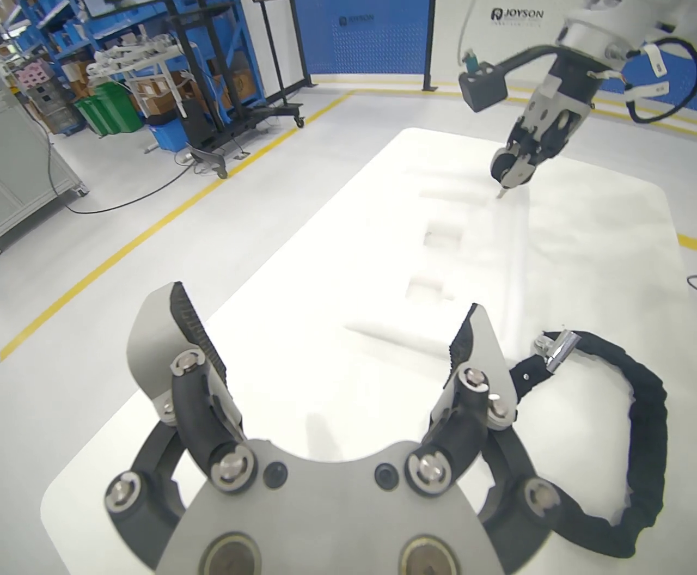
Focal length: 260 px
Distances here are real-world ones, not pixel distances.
Straight-line distance, the spot at [401, 397] to the spot at [303, 11]: 4.0 m.
The spot at [425, 112] is at a depth of 2.3 m.
From the viewpoint of this photo, the spot at [186, 27] is 1.6 m away.
The spot at [56, 135] sits 3.7 m from the camera.
Seen from the camera, the spot at [303, 11] lies at a depth of 2.7 m.
Of the spot at [309, 13] and the spot at [401, 397], the one nearer the lens is the spot at [401, 397].
The range from the camera to the spot at [292, 450] is 0.3 m.
